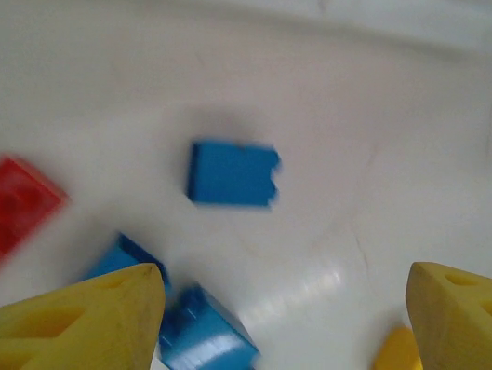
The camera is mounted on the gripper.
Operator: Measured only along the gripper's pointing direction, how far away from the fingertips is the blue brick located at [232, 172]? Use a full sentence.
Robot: Looking down the gripper's axis, the fingertips are behind the blue brick located at [232, 172] by 3.3 inches.
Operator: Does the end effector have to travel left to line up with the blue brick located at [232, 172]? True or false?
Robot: True
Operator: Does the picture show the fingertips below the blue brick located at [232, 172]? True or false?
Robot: True.
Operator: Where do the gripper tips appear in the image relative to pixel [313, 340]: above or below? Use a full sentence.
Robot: The gripper tips appear above pixel [313, 340] in the image.
